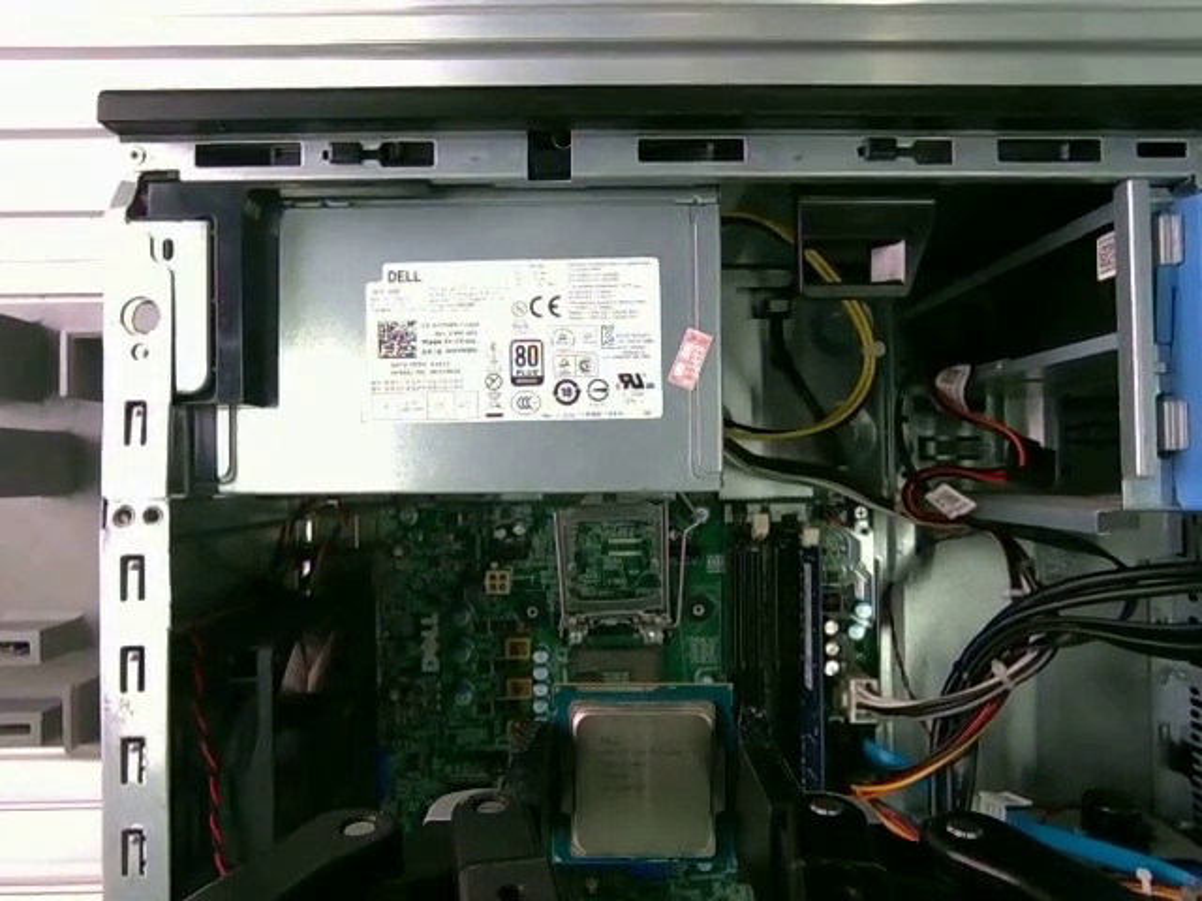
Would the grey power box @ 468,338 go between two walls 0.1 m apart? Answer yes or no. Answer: Yes
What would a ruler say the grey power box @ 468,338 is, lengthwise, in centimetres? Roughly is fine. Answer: 12
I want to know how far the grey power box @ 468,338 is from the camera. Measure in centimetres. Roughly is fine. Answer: 20
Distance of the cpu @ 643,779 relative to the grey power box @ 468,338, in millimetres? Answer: 116
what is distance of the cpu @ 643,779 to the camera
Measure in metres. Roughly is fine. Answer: 0.15
